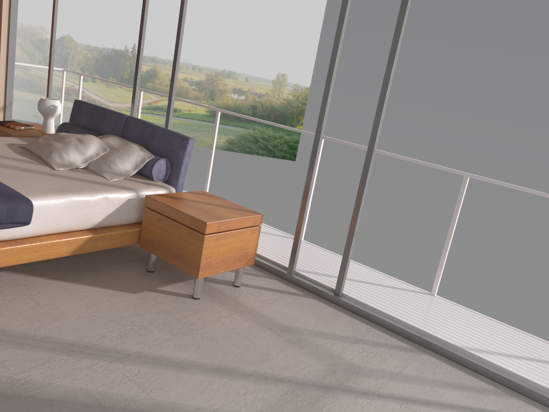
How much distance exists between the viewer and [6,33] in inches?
254

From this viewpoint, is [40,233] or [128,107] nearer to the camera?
[40,233]

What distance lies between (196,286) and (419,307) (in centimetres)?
166

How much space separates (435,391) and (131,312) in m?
1.82

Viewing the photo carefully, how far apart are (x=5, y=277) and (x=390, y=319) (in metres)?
2.56

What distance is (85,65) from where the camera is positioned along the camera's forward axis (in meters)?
22.2

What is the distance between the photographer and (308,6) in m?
23.4

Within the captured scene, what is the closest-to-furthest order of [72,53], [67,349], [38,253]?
[67,349] → [38,253] → [72,53]

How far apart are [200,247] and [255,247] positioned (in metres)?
0.54

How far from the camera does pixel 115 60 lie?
22418 mm

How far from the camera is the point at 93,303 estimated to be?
10.2 ft

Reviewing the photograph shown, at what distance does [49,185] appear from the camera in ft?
10.9

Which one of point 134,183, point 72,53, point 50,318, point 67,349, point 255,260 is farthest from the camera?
point 72,53

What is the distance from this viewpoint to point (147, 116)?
2335 cm

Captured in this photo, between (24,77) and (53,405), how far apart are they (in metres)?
22.9

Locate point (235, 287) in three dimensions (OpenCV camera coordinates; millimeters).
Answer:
(-288, 592, 3719)

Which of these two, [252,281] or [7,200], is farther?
[252,281]

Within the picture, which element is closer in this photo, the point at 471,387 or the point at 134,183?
the point at 471,387

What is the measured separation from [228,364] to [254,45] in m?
22.2

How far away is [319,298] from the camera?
12.5ft

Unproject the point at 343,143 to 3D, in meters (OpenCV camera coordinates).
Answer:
(0.61, -0.55, 4.47)

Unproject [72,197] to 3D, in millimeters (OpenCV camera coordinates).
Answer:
(-1288, -55, 3231)

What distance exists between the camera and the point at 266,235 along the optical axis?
479 cm
